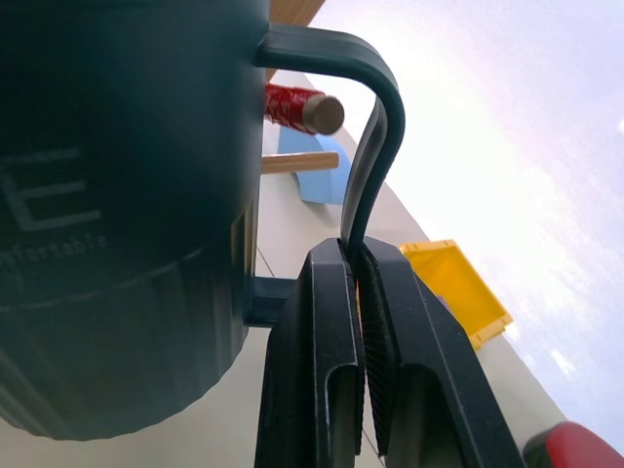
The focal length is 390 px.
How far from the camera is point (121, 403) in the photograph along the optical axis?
89 mm

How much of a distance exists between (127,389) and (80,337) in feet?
0.074

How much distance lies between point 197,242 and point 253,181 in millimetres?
17

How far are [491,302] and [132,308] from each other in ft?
1.431

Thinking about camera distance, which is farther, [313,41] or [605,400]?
[605,400]

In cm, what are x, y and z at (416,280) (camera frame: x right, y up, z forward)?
(2.0, -0.9, 7.1)

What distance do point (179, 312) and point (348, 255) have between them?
1.48 inches

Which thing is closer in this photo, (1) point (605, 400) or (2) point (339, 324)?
(2) point (339, 324)

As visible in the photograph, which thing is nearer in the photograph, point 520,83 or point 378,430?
point 378,430

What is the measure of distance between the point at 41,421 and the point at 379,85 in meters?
0.103

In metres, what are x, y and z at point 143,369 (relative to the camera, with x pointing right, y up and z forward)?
(-0.036, -0.030, 0.084)

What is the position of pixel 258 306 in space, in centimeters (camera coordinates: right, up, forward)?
(-1.3, -2.0, 10.7)

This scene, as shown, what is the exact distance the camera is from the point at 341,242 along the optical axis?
0.300 ft

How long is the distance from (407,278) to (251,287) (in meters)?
0.046

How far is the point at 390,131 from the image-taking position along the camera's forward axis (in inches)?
2.66

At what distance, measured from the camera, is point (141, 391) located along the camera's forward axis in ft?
0.294

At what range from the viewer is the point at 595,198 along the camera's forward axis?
1.636 feet

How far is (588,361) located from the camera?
52.4 cm

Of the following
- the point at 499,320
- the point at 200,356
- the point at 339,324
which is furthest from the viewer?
the point at 499,320

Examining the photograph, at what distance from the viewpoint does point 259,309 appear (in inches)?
4.20

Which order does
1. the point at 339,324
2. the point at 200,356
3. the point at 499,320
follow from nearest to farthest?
the point at 339,324 < the point at 200,356 < the point at 499,320

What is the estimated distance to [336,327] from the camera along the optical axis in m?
0.062

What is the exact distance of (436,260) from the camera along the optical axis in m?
0.475
